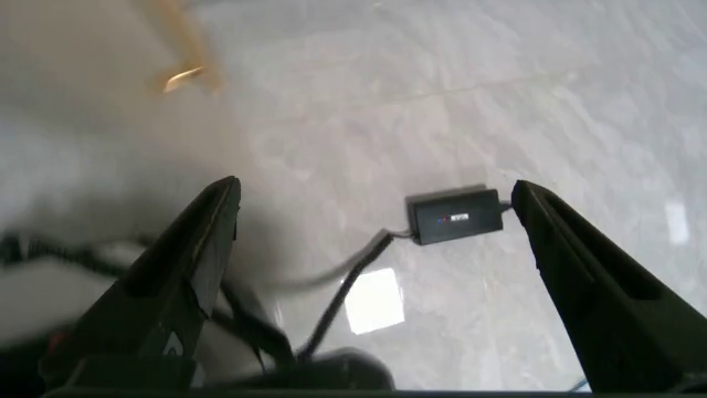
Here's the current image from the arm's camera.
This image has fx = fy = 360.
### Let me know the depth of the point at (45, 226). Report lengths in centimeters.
It's about 71.0 centimeters away.

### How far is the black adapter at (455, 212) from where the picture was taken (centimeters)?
It's about 77.3 centimeters away.

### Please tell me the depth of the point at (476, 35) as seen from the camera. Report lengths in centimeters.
85.9 centimeters.

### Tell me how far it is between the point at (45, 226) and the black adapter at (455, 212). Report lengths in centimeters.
It comes to 82.8 centimeters.

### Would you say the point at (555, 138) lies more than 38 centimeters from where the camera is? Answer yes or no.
Yes.

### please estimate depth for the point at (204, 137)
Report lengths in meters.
Estimated at 0.755 meters.

